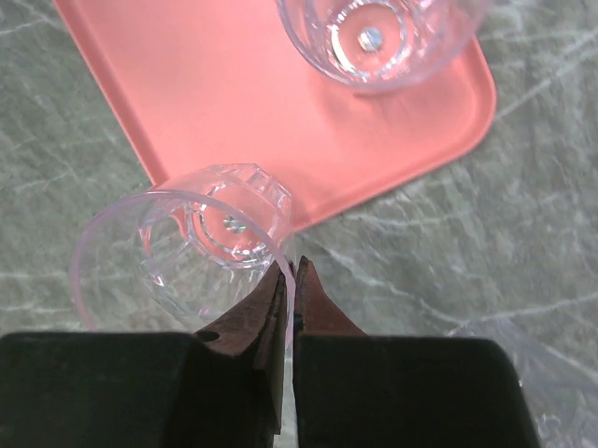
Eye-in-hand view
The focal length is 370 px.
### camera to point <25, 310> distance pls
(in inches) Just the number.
11.6

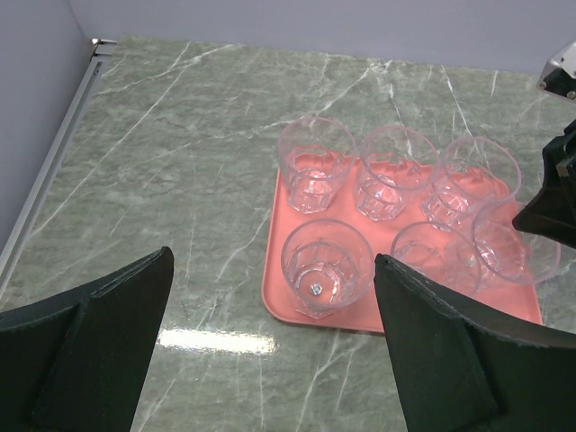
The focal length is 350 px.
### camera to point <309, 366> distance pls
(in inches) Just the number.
14.1

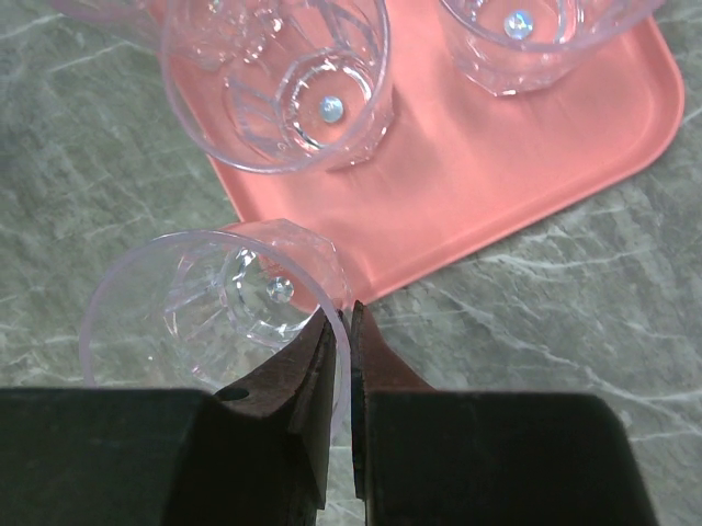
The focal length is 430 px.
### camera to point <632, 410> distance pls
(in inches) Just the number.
8.8

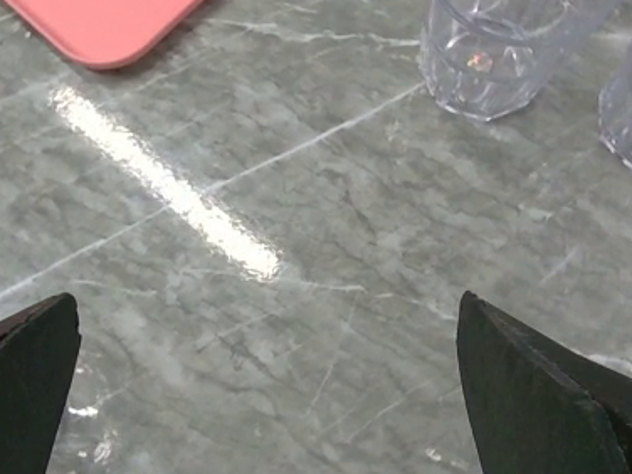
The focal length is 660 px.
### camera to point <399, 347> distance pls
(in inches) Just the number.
13.0

